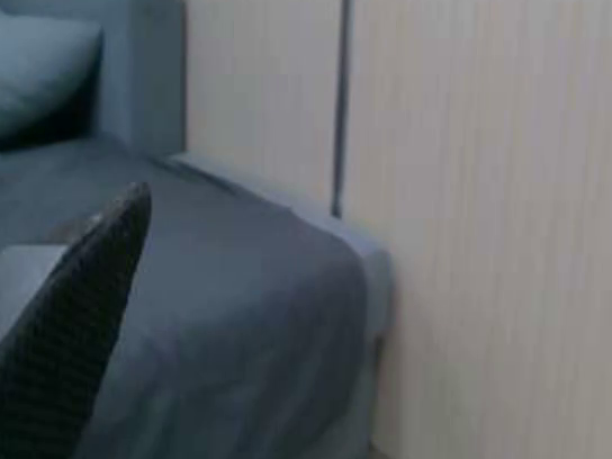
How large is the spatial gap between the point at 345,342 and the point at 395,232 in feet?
0.508

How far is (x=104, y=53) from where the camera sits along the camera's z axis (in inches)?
46.79

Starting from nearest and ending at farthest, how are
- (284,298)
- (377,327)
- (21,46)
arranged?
1. (284,298)
2. (377,327)
3. (21,46)

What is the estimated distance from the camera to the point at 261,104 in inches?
40.77

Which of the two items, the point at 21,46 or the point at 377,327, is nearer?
the point at 377,327

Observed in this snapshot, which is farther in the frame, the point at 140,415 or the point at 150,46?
the point at 150,46

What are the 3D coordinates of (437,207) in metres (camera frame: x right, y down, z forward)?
(0.193, -0.024, 0.797)

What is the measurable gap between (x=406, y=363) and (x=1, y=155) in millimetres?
780

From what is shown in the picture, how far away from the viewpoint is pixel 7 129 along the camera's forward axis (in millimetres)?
1103

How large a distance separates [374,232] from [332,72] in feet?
0.681

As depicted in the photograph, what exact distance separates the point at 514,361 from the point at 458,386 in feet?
0.334

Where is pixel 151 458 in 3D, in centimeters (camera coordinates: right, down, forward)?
(-15.4, 17.2, 57.6)

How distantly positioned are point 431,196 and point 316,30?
0.290 metres

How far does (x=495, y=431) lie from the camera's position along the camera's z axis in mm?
792

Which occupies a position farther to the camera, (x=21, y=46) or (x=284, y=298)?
(x=21, y=46)

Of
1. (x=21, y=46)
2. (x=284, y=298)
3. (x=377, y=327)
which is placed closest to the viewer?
(x=284, y=298)

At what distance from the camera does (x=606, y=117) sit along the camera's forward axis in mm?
609

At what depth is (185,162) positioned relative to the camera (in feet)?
3.677

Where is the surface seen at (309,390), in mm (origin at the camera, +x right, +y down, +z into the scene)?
(7, 165, 764)

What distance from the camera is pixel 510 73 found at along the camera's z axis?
68.2cm

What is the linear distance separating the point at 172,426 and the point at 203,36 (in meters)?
0.714

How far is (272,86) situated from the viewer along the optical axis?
3.310ft

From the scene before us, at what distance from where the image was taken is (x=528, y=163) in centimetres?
68.6
